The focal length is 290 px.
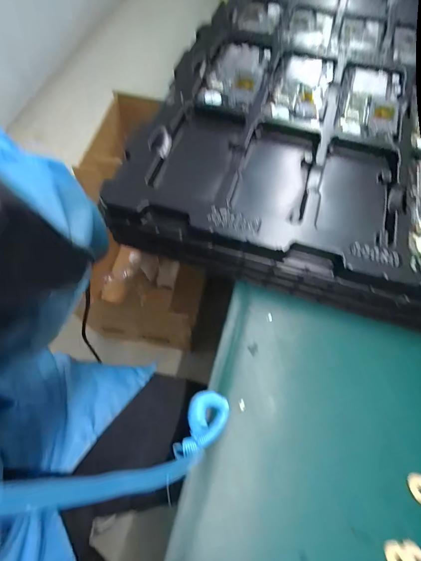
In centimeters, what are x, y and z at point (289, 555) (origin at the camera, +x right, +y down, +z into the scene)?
(6.0, 21.2, 22.7)

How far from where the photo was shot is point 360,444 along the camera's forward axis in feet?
0.84

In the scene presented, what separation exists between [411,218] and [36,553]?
0.50 meters

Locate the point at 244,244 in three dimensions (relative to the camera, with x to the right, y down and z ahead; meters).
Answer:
(0.031, -0.033, 0.267)

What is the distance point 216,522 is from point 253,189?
1.051 ft

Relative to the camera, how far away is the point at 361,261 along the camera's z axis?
249 mm

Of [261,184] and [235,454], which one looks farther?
[261,184]

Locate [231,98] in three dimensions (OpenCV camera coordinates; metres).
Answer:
(0.023, -0.203, 0.329)

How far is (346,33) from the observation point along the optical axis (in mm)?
417

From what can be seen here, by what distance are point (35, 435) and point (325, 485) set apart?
29.6cm

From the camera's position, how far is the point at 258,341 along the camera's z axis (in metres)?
0.29

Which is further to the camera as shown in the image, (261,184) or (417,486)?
(261,184)

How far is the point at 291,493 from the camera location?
0.811ft

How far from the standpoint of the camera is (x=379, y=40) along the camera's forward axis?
0.42 meters

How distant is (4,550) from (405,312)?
1.411ft

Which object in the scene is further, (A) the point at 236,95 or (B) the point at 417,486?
(A) the point at 236,95

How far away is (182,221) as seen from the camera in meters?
0.27

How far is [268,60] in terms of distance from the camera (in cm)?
35.2

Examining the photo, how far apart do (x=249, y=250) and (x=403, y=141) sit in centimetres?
20.6

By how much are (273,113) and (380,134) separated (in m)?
0.12

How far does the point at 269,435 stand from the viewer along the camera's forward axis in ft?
0.87
